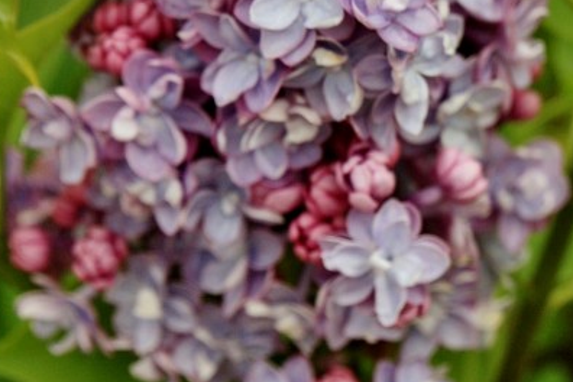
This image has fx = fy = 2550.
- check: width of the pale lavender flower near (384, 261) < 40 millimeters? Answer yes or no.
- yes
- Estimate how far from the lens the pale lavender flower near (384, 261) is. Give it in mm.
- about 407 millimeters
